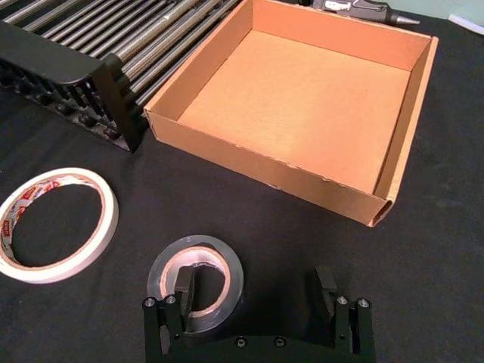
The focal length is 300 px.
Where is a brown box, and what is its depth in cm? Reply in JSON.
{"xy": [298, 97], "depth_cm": 29.6}
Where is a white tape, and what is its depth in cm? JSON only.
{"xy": [12, 208], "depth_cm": 23.2}
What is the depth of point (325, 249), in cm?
21.4
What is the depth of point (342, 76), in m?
0.311
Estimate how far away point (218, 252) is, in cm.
20.1
